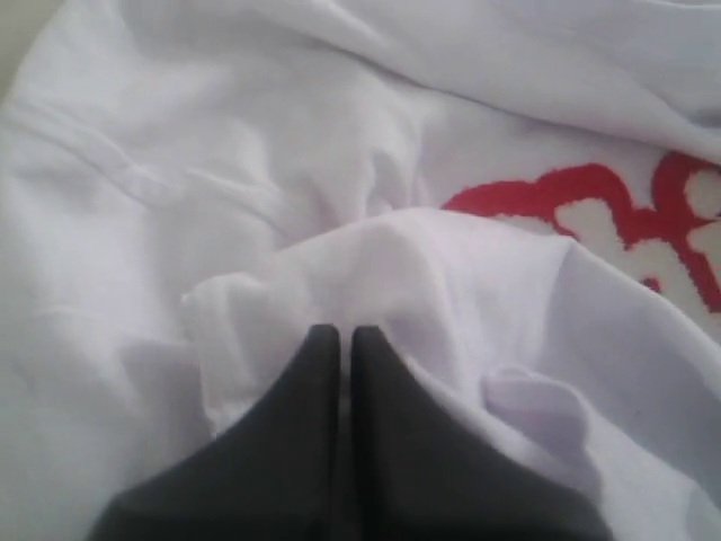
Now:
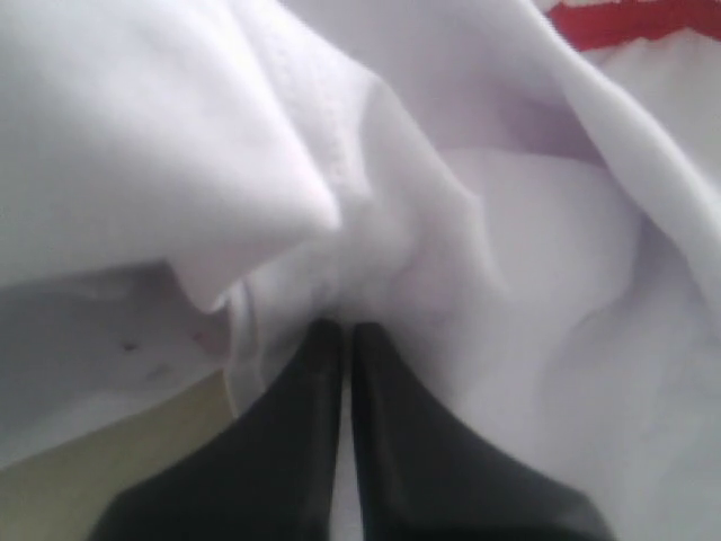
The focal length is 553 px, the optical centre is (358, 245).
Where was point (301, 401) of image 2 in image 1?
on the gripper
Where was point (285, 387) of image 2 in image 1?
on the gripper
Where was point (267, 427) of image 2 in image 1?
on the gripper
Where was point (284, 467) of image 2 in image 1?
on the gripper
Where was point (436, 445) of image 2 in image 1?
on the gripper
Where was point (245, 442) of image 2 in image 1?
on the gripper
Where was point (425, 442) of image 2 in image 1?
on the gripper
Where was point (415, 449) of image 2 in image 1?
on the gripper
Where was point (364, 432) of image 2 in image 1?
on the gripper
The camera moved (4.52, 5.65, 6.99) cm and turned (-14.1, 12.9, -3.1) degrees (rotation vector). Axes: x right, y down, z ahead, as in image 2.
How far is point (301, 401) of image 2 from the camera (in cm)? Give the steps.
Match in image 1: it moves with the camera, so can't triangulate
Depth ≈ 8.2 cm
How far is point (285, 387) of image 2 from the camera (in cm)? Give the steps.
Match in image 1: it moves with the camera, so can't triangulate
Depth ≈ 8.7 cm
